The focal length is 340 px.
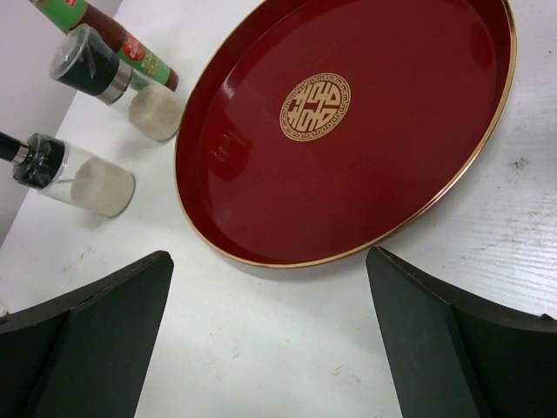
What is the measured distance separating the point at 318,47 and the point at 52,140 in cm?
29.0

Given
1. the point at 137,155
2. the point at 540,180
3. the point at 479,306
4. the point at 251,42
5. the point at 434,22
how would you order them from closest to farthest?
the point at 479,306 < the point at 540,180 < the point at 434,22 < the point at 251,42 < the point at 137,155

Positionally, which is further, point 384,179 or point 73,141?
point 73,141

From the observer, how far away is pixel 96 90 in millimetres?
344

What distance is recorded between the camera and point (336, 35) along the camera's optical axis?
322 millimetres

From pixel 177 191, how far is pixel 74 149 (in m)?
0.14

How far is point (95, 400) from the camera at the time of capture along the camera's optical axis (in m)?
0.09

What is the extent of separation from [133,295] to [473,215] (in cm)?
19.6

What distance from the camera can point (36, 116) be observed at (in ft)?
2.17

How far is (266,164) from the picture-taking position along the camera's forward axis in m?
0.31

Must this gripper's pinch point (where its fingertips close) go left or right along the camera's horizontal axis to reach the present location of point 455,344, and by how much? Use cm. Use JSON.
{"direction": "right", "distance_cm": 4.3}

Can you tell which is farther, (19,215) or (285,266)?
(19,215)

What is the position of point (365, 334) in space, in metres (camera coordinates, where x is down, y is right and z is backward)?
(0.079, 0.055, -0.220)

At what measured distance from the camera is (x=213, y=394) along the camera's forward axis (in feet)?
0.87

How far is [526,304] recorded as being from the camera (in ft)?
0.59

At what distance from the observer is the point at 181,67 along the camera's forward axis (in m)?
0.47

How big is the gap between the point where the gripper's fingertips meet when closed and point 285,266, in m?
0.09

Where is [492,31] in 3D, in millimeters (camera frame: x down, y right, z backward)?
(-125, 147, -234)

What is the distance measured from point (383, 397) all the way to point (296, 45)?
320 millimetres

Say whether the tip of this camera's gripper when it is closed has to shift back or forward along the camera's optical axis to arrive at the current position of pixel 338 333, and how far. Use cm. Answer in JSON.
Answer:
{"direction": "forward", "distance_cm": 8.1}

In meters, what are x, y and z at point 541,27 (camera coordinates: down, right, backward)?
(-0.123, 0.175, -0.226)

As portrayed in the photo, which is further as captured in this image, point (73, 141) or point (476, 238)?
point (73, 141)

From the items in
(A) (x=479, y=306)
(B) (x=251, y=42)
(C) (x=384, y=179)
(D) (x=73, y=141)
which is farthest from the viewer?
(D) (x=73, y=141)

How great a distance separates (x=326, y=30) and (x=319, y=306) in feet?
0.85

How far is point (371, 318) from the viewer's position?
0.728 ft

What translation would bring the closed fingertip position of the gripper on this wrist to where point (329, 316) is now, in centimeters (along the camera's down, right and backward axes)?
(5.3, 3.9, -8.8)

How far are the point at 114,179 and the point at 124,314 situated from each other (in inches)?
13.41
